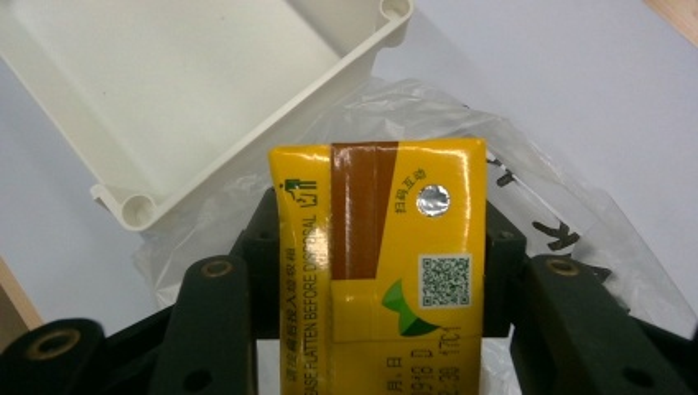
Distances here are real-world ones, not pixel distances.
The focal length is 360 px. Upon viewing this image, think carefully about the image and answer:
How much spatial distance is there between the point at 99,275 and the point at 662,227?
0.395 metres

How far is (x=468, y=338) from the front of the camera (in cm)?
7.5

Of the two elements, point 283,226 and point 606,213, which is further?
point 606,213

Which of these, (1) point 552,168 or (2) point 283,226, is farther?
(1) point 552,168

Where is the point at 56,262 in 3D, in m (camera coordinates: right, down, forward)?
(-0.204, 0.046, 0.248)

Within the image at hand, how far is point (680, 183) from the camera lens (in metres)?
0.255

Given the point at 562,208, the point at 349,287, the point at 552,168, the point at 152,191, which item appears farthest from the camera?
the point at 152,191

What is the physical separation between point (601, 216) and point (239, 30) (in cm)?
27.8

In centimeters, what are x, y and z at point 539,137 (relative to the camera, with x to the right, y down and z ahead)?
(14.1, -4.4, 26.3)

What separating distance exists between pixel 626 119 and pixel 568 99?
4.4cm

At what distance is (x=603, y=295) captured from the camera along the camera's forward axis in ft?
0.211

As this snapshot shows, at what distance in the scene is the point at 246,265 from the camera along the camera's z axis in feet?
0.241

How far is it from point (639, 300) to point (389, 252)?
21.3cm

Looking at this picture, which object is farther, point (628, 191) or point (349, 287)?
point (628, 191)

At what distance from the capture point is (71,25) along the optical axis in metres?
0.280

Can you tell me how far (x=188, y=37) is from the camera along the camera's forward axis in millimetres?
277

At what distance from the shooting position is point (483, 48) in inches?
10.86

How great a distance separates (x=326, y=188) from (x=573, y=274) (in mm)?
53

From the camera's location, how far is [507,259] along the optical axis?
3.05 inches

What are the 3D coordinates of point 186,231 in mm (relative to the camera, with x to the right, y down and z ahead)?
(-81, 17, 180)

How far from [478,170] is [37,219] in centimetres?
30.8

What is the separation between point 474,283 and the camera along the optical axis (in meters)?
0.075

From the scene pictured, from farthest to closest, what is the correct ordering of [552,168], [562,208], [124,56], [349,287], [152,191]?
[124,56] → [152,191] → [562,208] → [552,168] → [349,287]
